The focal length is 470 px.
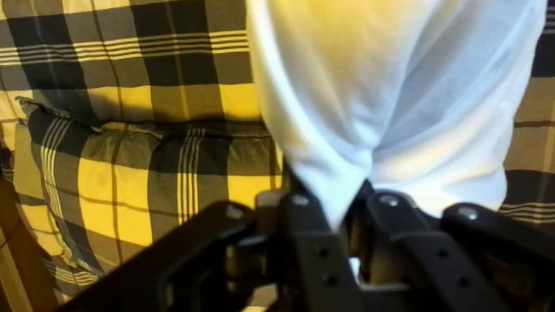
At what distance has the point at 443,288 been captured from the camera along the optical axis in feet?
0.299

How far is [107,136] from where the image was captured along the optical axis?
887 mm

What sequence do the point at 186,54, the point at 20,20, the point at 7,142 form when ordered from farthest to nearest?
the point at 7,142 > the point at 20,20 > the point at 186,54

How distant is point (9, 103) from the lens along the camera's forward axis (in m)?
1.065

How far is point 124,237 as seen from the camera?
893 mm

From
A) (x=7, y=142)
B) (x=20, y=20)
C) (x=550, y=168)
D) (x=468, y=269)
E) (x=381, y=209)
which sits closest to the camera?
(x=468, y=269)

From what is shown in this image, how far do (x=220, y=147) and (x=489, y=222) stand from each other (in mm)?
734

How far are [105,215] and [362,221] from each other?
84.2 centimetres

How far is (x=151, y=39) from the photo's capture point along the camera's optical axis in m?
0.876

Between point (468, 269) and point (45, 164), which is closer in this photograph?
point (468, 269)

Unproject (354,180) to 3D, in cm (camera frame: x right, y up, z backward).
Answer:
(2.3, -0.7, -14.6)

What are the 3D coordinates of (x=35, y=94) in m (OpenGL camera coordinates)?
(-0.561, 0.142, -1.024)

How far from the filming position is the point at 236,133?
86.6cm

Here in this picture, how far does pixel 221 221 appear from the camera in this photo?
0.381 feet

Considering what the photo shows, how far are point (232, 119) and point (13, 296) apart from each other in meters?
2.277

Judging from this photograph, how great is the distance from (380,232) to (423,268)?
23 mm

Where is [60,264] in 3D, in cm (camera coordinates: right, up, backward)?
(-58.7, -29.4, -122.0)

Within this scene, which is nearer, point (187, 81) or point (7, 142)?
point (187, 81)

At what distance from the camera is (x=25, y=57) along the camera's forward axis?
983 mm

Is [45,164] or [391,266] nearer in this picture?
[391,266]

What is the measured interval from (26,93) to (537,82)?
3.314 ft

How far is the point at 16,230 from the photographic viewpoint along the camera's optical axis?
2.317 m

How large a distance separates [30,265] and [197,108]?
6.559 feet
